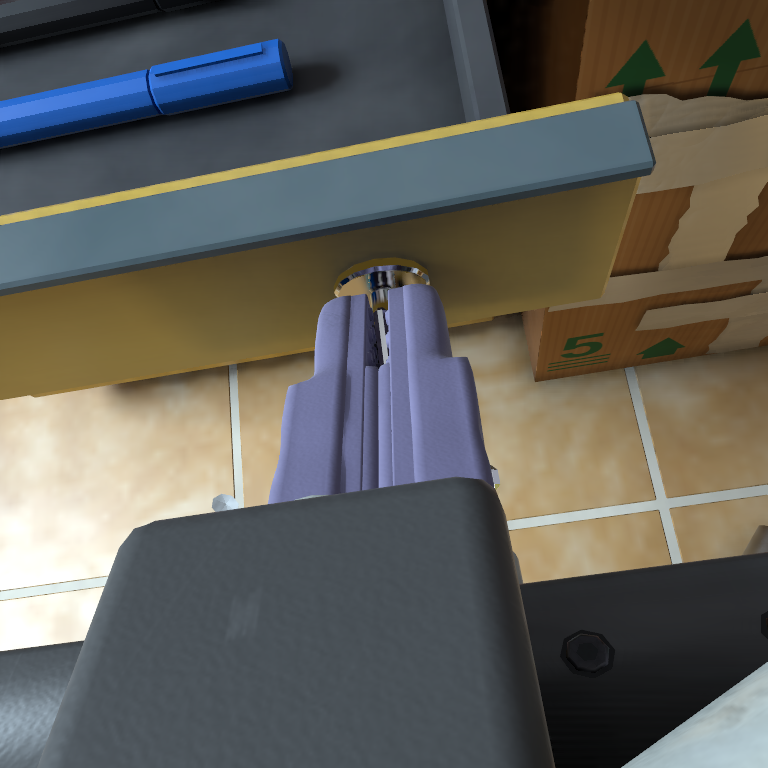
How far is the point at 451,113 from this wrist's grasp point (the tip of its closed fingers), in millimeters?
80

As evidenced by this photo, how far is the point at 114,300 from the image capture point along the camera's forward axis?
0.520 feet

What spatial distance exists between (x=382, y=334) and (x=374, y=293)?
17 mm

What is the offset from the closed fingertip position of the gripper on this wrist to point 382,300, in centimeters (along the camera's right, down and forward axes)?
(-0.2, -1.0, 0.1)

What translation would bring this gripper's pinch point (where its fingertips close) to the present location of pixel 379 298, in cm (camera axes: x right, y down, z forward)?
(-0.2, -1.0, 0.1)

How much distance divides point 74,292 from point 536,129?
0.330ft

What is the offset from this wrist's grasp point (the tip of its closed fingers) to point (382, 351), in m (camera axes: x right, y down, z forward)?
(-0.002, 0.002, -0.013)

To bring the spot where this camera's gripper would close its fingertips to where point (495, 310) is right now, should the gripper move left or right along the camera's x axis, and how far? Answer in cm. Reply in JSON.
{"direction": "right", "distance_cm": 2.8}

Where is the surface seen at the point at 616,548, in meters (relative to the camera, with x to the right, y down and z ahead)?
(0.219, 0.155, 0.675)

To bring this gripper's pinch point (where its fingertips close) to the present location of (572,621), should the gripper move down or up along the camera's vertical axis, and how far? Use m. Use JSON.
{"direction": "down", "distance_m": 0.031}

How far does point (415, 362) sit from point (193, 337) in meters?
0.079

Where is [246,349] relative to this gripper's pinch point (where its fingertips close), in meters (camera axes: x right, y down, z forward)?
(-0.038, -0.001, 0.034)

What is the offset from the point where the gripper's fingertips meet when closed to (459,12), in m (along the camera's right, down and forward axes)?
(0.017, -0.081, 0.015)

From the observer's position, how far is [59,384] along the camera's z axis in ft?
0.656

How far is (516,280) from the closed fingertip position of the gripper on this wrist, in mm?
37

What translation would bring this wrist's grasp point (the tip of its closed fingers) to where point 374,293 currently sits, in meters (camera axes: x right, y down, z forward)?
(-0.003, -0.012, 0.003)

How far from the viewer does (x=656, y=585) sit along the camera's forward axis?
0.229 feet

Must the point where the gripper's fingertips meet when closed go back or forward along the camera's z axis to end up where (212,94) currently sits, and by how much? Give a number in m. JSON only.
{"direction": "forward", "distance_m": 0.046}

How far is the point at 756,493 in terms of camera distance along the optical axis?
67.2cm

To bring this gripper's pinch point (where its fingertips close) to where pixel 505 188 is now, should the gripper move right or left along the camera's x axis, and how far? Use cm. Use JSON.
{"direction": "right", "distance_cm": 2.1}
